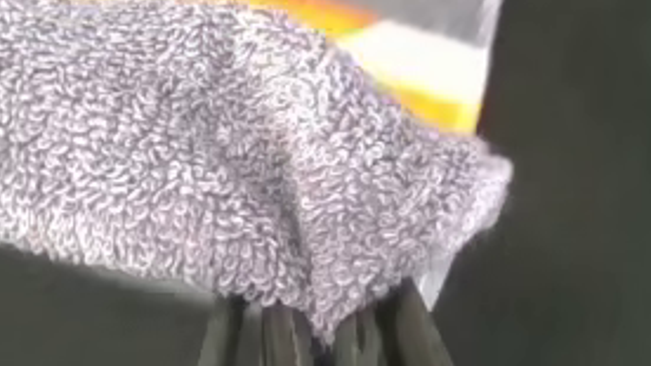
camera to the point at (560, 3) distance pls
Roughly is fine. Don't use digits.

Twenty-six centimetres.

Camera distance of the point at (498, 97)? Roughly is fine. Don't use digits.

Twenty-six centimetres.

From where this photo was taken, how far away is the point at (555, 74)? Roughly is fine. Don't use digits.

Twenty-six centimetres.

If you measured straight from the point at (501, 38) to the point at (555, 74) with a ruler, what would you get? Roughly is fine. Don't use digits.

Two centimetres.

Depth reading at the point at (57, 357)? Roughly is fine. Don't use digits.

Twenty-five centimetres.

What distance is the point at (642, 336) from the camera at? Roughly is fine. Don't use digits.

Twenty-six centimetres.

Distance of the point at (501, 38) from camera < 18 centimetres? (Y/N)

N.

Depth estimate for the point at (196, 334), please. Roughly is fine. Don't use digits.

Twenty-five centimetres.

